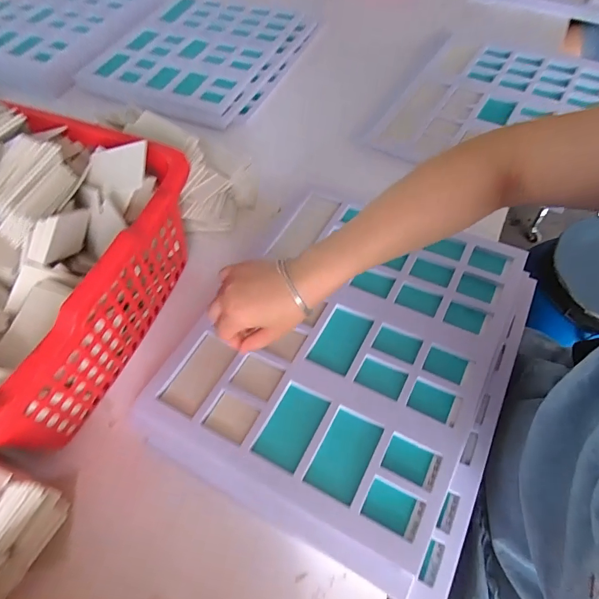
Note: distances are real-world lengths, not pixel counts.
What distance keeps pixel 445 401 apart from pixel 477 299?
0.484 ft

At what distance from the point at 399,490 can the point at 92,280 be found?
36.2cm

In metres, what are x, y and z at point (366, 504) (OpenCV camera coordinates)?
(0.068, 0.206, 0.387)

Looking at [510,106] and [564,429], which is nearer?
[564,429]

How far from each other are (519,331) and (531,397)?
89mm

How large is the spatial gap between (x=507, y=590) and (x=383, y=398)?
0.731 ft

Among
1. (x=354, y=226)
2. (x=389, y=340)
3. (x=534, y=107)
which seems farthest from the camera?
(x=534, y=107)

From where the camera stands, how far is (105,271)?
0.385 metres

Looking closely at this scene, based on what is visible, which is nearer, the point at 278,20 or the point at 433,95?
the point at 433,95

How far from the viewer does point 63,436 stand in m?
0.457

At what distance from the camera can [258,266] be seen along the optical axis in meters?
0.403

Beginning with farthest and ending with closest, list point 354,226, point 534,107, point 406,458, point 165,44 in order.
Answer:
point 165,44 → point 534,107 → point 406,458 → point 354,226

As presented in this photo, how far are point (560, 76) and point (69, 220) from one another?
0.902 metres

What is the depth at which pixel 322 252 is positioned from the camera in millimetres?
380

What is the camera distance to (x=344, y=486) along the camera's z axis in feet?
1.310

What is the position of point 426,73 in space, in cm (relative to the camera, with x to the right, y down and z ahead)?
(24.5, -43.2, 78.4)

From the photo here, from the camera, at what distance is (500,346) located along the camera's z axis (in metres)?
0.481

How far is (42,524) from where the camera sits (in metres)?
0.388

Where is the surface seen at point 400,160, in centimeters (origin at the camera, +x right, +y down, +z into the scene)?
(18.2, -24.5, 71.9)

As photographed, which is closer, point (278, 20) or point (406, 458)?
point (406, 458)

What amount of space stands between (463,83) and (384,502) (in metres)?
0.778

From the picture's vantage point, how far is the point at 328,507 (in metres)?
0.388

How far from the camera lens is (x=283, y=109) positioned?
0.849 meters
